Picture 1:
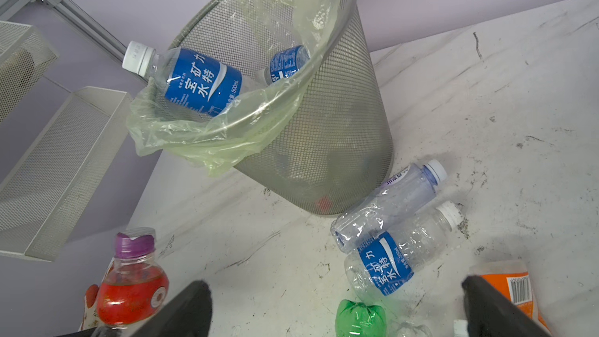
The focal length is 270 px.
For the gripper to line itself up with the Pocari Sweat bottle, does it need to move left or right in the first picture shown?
left
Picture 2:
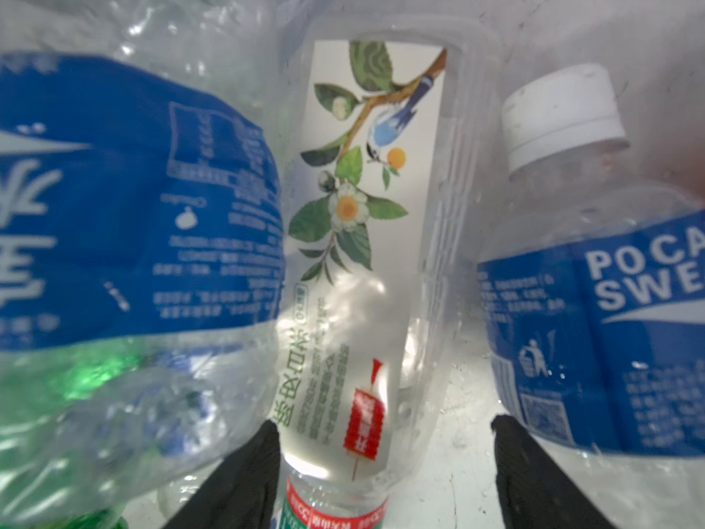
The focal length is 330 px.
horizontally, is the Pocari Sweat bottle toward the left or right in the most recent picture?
right
